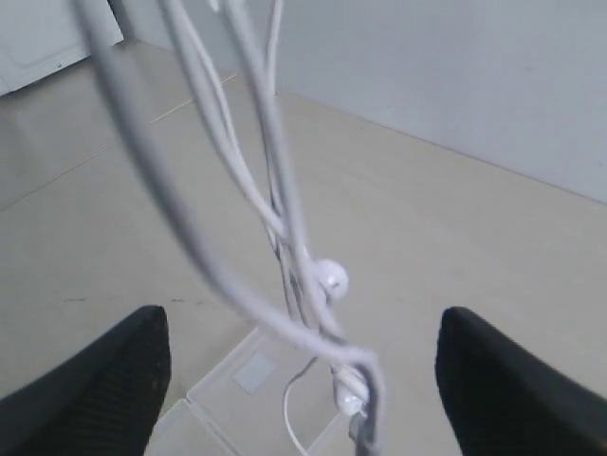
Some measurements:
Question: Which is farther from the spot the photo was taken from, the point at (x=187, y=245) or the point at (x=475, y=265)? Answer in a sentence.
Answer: I think the point at (x=187, y=245).

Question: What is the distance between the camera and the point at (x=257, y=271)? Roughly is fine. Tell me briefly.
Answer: Roughly 493 mm.

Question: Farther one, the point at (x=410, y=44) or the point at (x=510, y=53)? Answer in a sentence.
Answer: I think the point at (x=410, y=44).

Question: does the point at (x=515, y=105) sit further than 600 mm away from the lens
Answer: No.

